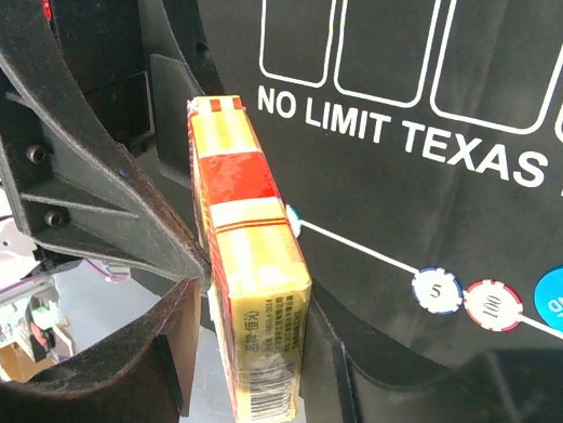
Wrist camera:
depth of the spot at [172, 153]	21.6 centimetres
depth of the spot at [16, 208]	17.7 centimetres
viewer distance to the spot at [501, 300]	34.2 centimetres
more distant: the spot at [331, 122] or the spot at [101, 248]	the spot at [331, 122]
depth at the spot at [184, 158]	21.2 centimetres
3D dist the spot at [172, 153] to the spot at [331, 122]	20.0 centimetres
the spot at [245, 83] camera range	43.3 centimetres
